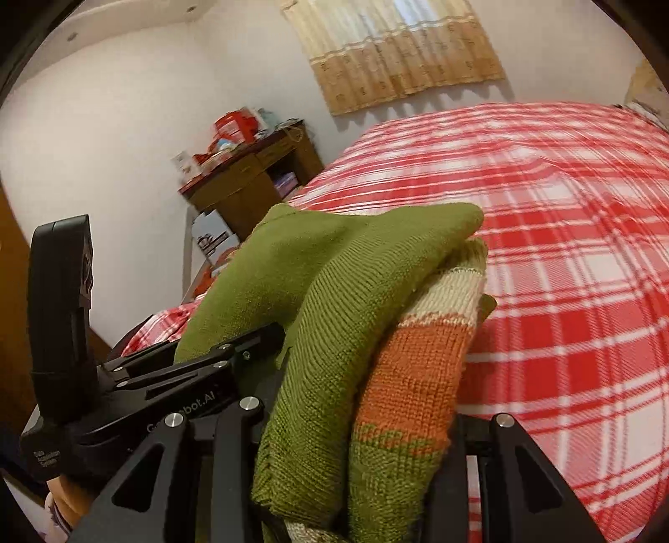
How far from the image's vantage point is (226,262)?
5.428 feet

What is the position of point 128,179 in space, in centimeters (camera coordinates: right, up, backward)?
(-141.8, 73.6, -120.2)

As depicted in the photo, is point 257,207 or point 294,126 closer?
point 257,207

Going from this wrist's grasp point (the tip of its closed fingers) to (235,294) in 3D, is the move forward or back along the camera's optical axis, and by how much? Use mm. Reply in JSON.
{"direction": "forward", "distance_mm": 35}

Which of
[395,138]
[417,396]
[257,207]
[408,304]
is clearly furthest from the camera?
[257,207]

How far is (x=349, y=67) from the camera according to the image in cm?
150.0

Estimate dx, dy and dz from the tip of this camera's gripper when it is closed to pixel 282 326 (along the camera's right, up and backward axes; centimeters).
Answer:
(-3.6, 1.2, -3.3)

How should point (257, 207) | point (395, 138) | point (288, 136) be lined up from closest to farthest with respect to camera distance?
point (395, 138) < point (257, 207) < point (288, 136)

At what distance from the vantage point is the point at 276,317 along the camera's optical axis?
164 millimetres

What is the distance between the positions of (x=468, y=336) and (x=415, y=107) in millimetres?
2245

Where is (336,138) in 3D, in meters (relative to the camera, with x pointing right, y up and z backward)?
(-0.001, 1.389, -2.106)

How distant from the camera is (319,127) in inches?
81.26

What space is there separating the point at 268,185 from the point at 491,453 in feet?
6.18

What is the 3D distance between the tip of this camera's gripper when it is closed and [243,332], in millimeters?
55

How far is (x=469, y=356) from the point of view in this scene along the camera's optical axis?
0.17 metres

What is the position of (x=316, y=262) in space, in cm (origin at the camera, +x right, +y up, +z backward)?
(-1.4, 1.8, -18.0)

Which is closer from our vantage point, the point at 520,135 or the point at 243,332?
the point at 243,332

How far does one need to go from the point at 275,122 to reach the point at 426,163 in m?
2.24

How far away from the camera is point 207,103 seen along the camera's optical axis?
1.69 meters

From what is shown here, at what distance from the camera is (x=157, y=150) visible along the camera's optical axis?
1373mm

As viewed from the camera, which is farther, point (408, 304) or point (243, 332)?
point (243, 332)

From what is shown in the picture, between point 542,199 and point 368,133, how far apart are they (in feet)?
3.37

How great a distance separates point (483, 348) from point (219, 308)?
7.54 inches

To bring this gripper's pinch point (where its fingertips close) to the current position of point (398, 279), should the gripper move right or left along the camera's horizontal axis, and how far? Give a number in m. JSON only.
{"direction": "right", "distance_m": 0.019}

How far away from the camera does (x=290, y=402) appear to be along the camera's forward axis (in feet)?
0.23

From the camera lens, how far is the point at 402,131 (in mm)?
848

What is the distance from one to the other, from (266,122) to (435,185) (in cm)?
227.3
